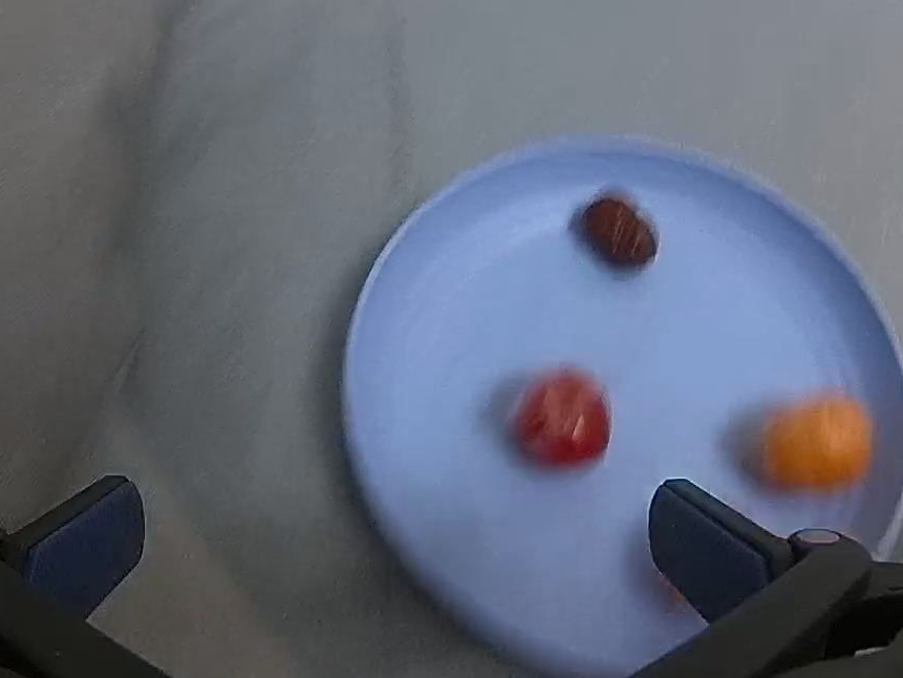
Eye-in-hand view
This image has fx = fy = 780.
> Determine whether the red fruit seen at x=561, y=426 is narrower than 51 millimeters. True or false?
true
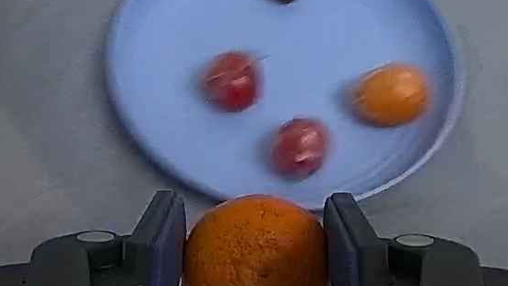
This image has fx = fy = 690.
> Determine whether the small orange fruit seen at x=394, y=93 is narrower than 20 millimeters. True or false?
false
